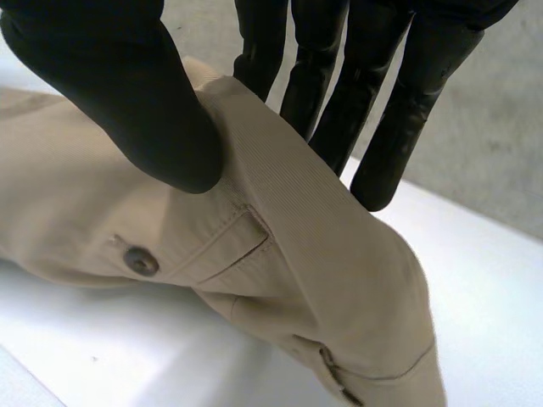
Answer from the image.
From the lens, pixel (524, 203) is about 52 centimetres away.
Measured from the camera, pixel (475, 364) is 36 centimetres away.
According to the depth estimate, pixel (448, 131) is 53 centimetres from the camera.
